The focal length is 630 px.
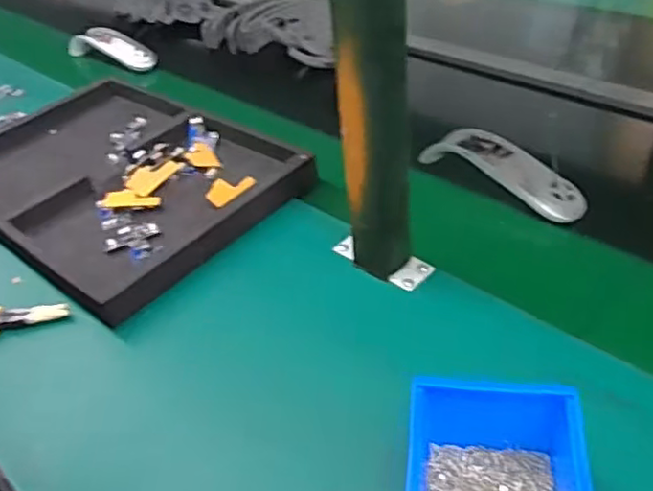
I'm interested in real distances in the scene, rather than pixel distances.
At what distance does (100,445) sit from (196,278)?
0.18 meters

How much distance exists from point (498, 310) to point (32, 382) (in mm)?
421

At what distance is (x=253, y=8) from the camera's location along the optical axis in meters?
1.10

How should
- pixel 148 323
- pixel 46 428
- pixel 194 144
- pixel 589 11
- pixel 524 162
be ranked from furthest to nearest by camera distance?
pixel 589 11
pixel 194 144
pixel 524 162
pixel 148 323
pixel 46 428

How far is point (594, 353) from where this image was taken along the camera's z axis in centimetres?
53.4

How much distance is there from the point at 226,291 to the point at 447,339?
0.22m

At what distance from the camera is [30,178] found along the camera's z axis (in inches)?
30.79

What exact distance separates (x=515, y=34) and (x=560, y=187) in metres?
1.37

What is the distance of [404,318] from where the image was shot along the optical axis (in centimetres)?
58.0

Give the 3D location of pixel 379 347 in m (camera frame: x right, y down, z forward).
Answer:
(0.049, 0.093, 0.573)

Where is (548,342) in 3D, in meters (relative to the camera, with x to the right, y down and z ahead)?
(0.195, 0.085, 0.551)

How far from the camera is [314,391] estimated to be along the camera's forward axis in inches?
22.15

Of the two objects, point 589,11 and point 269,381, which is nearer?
point 269,381

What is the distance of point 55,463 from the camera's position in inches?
19.54

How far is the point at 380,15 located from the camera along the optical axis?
18.02 inches

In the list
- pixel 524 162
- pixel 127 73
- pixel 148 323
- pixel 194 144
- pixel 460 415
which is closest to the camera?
pixel 460 415

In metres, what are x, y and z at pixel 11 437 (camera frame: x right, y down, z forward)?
(-0.256, 0.156, 0.510)

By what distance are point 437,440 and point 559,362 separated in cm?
15.0

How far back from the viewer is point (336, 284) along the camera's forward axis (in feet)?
2.02

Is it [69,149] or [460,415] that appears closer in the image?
[460,415]

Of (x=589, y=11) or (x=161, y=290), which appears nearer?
(x=161, y=290)

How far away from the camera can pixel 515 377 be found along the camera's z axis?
54.9 cm

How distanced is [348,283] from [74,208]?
0.34 meters
